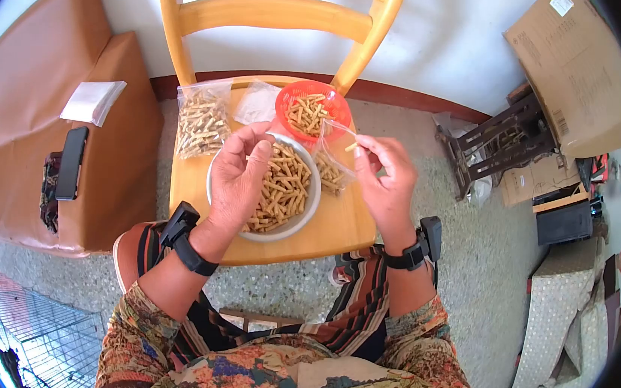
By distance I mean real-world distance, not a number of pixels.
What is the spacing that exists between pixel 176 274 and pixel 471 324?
1534mm

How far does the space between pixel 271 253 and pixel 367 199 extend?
219 millimetres

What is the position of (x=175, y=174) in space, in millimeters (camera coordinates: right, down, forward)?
(-268, -38, 402)

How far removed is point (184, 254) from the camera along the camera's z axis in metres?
0.241

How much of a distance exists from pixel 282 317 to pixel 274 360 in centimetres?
54.6

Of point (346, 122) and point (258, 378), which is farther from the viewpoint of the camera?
point (346, 122)

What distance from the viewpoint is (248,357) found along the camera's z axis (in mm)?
261

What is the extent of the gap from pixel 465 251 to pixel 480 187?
0.399 meters

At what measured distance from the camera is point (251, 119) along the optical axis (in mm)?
475

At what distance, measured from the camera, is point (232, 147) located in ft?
0.846

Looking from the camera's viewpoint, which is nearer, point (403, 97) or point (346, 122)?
point (346, 122)

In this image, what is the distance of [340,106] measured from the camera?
0.503 m

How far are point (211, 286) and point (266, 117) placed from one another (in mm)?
616

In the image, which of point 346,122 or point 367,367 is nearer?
point 367,367

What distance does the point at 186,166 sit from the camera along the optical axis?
40.9cm

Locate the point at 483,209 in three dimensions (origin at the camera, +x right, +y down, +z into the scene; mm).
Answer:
(1115, 106, 1179)

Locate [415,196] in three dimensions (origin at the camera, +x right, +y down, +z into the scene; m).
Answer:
(0.509, 0.014, 1.041)

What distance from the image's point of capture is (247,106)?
482mm

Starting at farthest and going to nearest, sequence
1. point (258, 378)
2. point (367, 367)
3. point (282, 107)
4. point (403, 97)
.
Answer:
point (403, 97) → point (282, 107) → point (367, 367) → point (258, 378)

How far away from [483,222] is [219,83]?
155.4cm

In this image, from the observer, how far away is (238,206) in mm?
254

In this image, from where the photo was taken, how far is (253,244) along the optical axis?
41.1 cm

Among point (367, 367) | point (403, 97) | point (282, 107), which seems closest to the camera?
point (367, 367)
